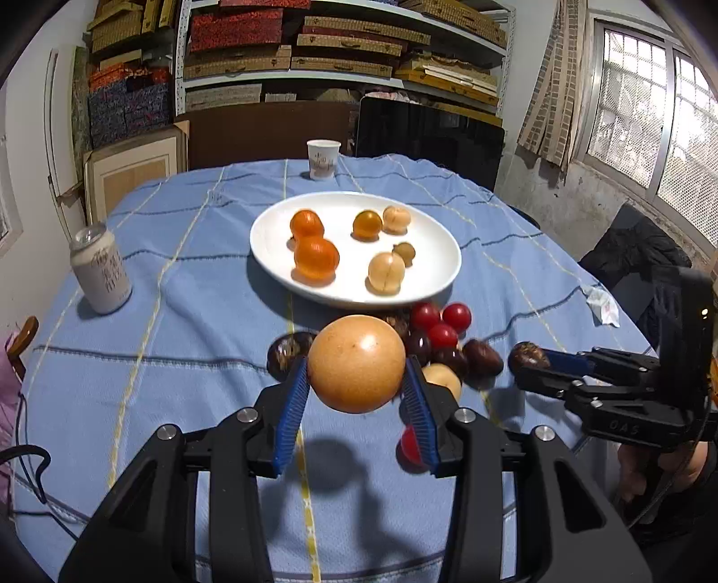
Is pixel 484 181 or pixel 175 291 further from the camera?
pixel 484 181

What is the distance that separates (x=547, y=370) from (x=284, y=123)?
1.416 metres

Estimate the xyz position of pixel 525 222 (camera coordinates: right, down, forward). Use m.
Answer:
(0.369, -0.159, 0.500)

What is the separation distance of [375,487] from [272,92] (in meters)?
1.555

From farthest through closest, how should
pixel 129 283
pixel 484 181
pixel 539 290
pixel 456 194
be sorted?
pixel 484 181, pixel 456 194, pixel 539 290, pixel 129 283

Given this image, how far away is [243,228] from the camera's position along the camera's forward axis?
1.224 ft

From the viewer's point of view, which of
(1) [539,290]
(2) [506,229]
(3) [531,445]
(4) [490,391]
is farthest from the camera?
(2) [506,229]

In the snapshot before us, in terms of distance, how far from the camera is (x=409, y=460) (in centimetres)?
16.6

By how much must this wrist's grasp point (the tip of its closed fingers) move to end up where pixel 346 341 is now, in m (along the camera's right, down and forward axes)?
(-0.003, -0.017, -0.022)

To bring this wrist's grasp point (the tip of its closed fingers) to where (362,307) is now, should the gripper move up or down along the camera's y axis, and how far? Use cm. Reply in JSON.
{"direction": "up", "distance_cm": 2.4}

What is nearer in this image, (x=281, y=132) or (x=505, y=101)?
(x=281, y=132)

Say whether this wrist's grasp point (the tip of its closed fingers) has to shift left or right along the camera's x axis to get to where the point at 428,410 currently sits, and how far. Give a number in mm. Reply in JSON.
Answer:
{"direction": "right", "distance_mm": 24}

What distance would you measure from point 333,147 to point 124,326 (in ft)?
1.617

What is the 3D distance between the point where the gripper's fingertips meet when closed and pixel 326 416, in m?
0.082

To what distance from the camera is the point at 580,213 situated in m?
1.091

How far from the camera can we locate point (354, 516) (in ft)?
0.435

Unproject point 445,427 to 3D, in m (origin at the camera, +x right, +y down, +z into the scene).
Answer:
(0.027, 0.040, 0.074)

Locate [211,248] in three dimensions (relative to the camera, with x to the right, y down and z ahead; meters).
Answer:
(-0.192, -0.063, 0.329)

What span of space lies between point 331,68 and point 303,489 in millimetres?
1534

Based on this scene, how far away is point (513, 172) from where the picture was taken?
58.69 inches

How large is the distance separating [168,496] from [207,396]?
0.529 feet

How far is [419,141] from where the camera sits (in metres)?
1.304

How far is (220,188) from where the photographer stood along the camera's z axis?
1.619 ft

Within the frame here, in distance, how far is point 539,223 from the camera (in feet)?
4.593

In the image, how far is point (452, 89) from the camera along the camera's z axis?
117.8cm

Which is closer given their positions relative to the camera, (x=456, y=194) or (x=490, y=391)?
(x=490, y=391)

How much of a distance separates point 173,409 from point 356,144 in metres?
1.395
